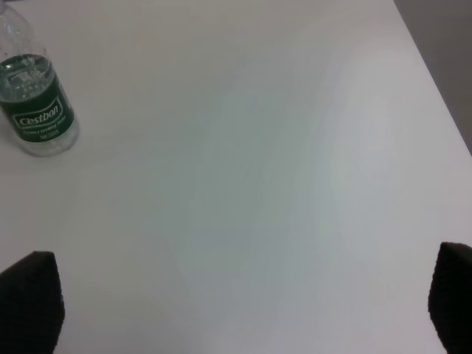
alignment offset from the gripper's centerline to the bottle: left 0.124 m and up 0.006 m
the bottle along-axis offset from the jaw tips: 0.185 m
